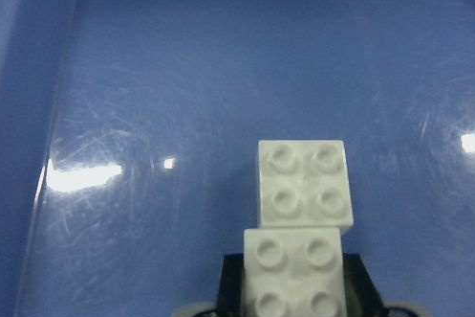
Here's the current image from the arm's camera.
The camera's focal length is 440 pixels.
The distance from the fingertips to the blue tray at (189, 82) is 9.4 centimeters.
